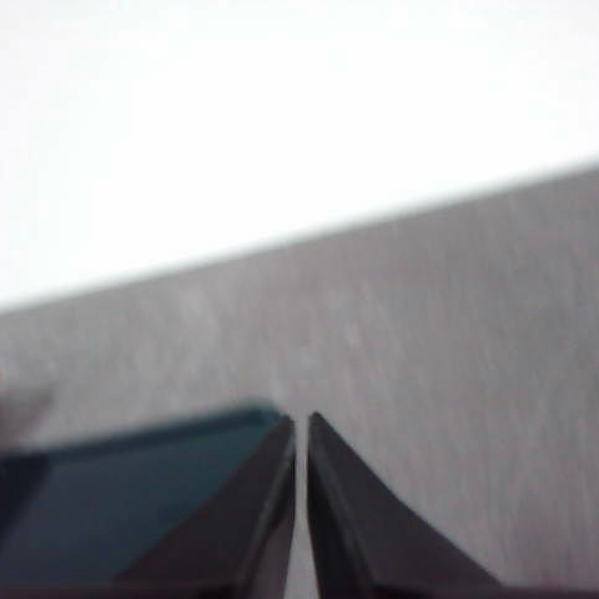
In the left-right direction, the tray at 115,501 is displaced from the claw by 12.5cm left.
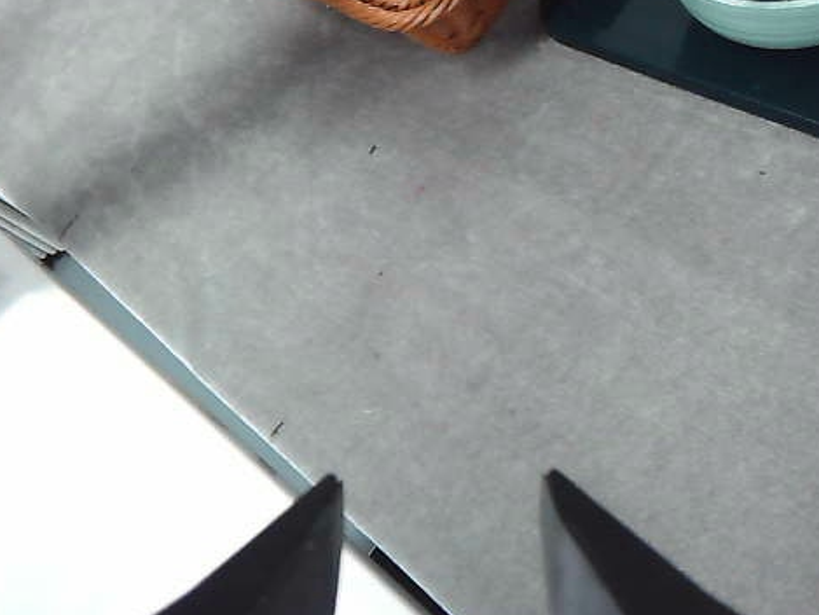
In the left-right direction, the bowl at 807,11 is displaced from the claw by 13.9cm right.
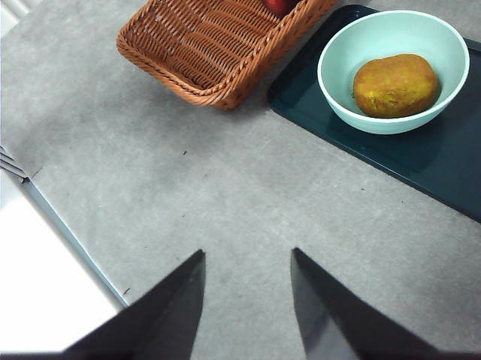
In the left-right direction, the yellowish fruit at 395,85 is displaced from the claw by 12.7cm right.
